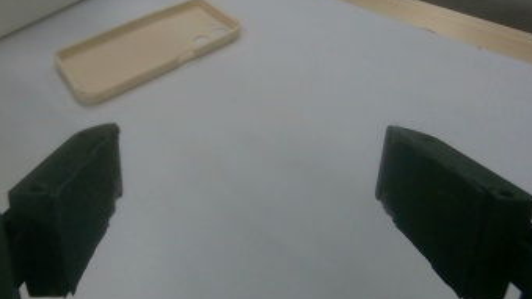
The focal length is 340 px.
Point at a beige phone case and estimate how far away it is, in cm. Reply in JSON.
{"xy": [124, 57], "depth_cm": 32.2}
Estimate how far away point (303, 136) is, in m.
0.255
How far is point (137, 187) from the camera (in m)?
0.230
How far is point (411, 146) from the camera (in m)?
0.083
